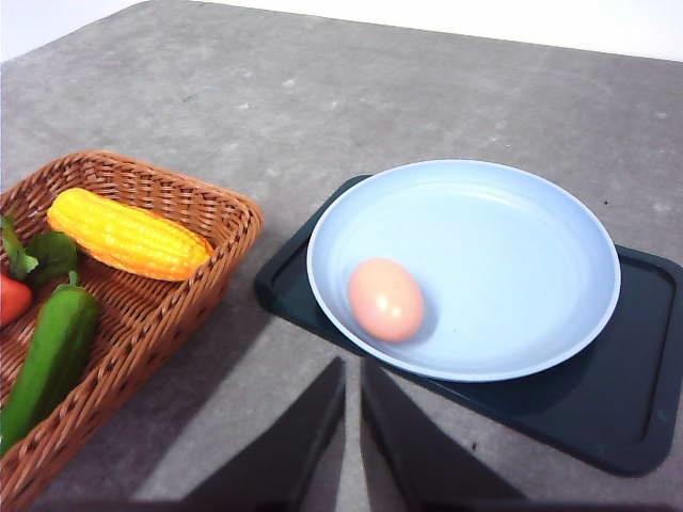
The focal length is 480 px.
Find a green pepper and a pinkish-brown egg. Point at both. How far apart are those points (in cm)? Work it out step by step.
Green pepper: pixel (67, 317), depth ≈ 28.4 cm
Pinkish-brown egg: pixel (385, 296), depth ≈ 28.4 cm
Difference in the image plane ≈ 18.6 cm
Depth difference = 28.4 - 28.4 = 0.0 cm
Total distance = sqrt(difference in the image plane^2 + depth difference^2) = sqrt(18.6^2 + 0.0^2) = 18.6 cm
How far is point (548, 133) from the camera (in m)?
0.47
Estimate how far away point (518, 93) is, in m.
0.53
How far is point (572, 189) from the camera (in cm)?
41.0
